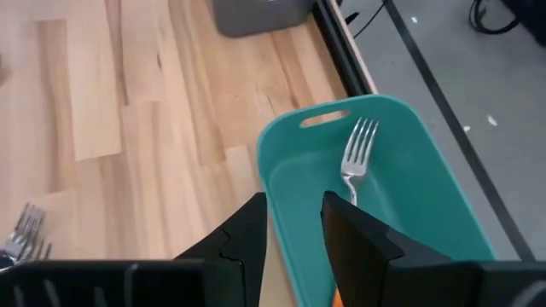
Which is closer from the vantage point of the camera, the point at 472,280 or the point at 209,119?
the point at 472,280

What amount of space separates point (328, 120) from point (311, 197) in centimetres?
7.7

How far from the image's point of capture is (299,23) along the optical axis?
35.3cm

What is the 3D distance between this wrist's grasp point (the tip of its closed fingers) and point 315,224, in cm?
16.5

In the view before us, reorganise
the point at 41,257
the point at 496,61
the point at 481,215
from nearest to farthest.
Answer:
the point at 41,257, the point at 481,215, the point at 496,61

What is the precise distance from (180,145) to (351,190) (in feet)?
0.57

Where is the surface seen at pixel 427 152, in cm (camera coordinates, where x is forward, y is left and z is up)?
(22.9, -13.0, 0.2)

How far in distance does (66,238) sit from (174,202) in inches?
3.61

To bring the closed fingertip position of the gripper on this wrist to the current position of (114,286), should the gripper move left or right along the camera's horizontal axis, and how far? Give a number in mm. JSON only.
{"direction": "left", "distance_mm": 31}

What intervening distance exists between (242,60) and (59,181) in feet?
0.72

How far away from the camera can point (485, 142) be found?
1.32m

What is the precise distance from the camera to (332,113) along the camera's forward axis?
258mm

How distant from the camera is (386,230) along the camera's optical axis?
7.3cm

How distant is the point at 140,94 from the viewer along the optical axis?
290mm

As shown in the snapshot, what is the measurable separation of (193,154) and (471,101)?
159.2 cm

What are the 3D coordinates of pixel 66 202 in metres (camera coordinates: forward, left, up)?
(0.243, 0.182, -0.042)

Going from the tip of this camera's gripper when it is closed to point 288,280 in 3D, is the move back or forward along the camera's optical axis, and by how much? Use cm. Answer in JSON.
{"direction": "forward", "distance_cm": 13.6}

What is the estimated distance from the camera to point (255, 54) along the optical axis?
12.92 inches

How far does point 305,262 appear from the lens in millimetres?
250

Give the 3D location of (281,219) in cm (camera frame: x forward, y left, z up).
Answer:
(26.0, -0.9, -6.1)

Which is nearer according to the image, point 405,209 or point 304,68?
point 405,209

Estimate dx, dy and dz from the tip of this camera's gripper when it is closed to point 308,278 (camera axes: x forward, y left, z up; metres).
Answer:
(0.136, -0.022, -0.091)

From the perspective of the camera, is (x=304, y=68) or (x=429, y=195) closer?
(x=429, y=195)

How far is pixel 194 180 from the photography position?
0.27 metres

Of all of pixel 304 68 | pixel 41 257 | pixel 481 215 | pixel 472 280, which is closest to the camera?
pixel 472 280

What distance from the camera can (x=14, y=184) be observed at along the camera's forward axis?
0.24 meters

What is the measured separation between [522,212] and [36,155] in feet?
5.42
